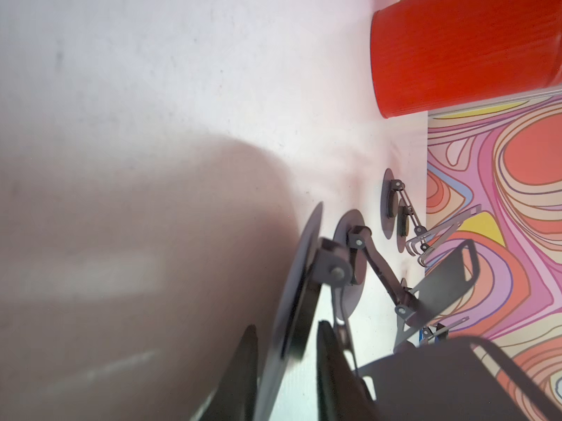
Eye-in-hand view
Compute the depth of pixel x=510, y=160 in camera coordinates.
Roughly 62.4 centimetres

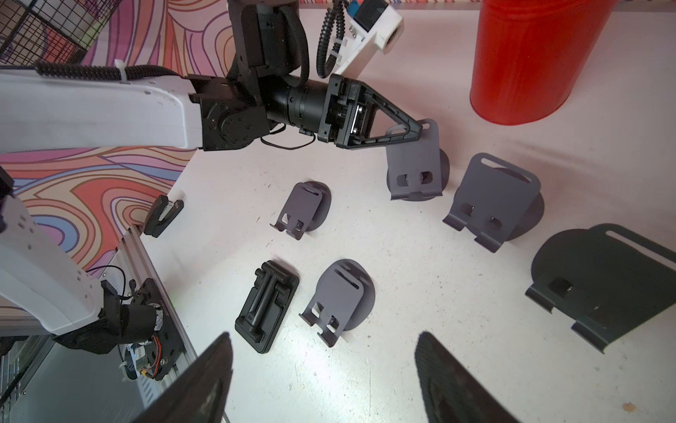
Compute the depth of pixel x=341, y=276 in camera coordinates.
Roughly 32.2 centimetres

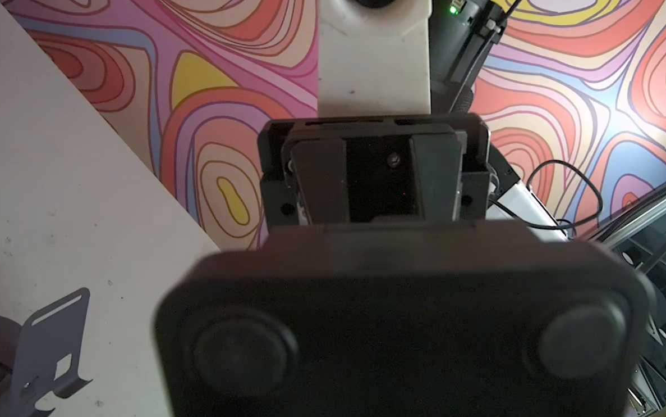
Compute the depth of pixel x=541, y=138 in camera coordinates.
Roughly 65.8 centimetres

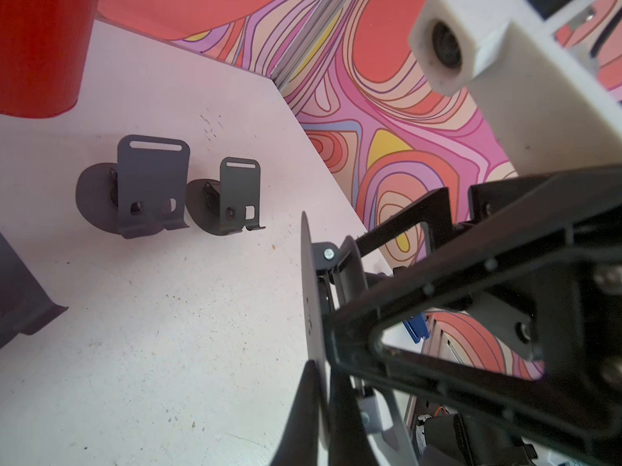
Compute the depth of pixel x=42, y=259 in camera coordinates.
Roughly 20.8 centimetres

